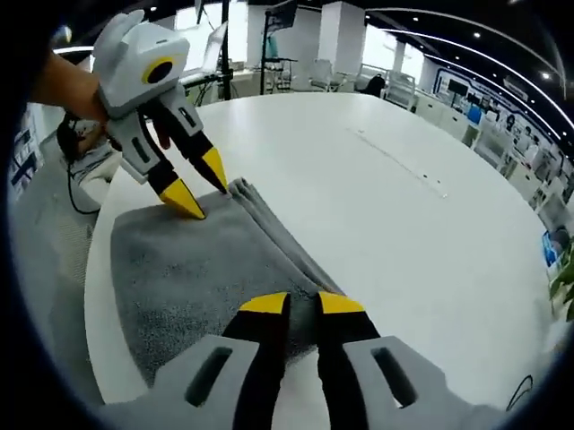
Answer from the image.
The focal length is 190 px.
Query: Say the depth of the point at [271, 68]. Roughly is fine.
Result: Around 185 centimeters.
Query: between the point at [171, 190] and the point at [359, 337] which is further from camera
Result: It's the point at [171, 190].
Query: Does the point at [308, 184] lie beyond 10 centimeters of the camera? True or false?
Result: true
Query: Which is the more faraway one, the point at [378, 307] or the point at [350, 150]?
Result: My answer is the point at [350, 150].
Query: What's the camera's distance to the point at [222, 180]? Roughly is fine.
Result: 20 centimeters or so.
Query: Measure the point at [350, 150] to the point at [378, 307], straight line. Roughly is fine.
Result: About 29 centimeters apart.
